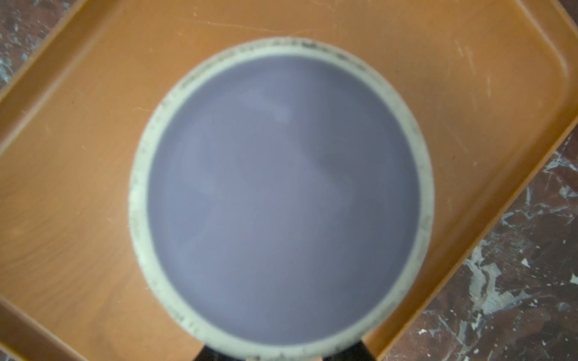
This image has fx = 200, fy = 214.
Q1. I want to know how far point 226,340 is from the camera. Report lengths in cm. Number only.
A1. 6

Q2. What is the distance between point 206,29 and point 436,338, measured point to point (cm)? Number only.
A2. 26

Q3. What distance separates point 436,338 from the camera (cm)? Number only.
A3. 16

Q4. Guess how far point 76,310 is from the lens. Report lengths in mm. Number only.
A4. 130

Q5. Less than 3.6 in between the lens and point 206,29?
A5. Nope

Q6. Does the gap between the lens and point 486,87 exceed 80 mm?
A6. Yep

